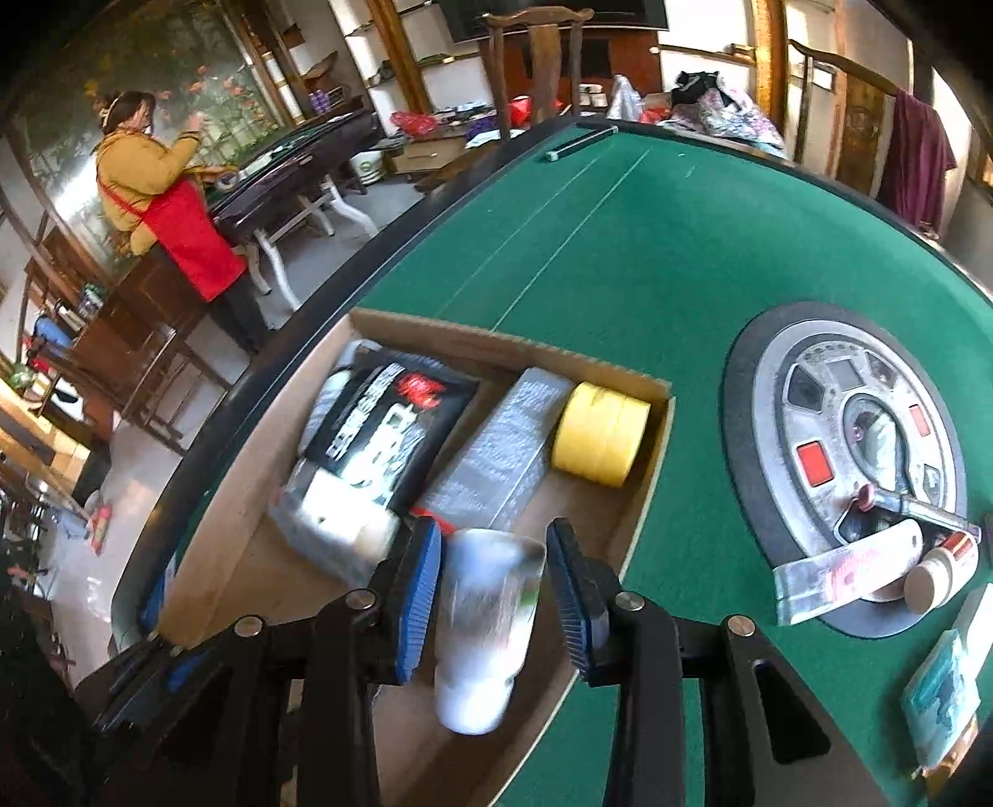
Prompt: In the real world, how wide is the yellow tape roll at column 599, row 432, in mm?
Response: 35

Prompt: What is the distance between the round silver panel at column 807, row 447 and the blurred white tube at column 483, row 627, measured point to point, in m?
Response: 0.19

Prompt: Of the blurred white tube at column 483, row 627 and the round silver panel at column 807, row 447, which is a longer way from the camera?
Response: round silver panel

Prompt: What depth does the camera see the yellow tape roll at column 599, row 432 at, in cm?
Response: 15

